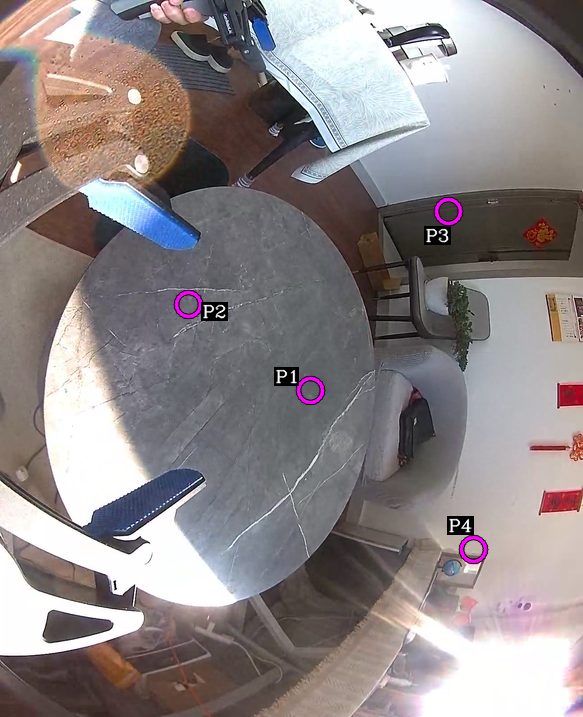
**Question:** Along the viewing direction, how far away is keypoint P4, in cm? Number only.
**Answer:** 101.7

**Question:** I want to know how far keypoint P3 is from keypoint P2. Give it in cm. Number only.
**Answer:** 255.8

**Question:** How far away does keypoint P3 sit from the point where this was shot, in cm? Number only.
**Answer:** 182.4

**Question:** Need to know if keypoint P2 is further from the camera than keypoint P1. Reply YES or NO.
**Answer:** NO

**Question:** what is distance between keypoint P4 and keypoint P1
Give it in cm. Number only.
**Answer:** 169.6

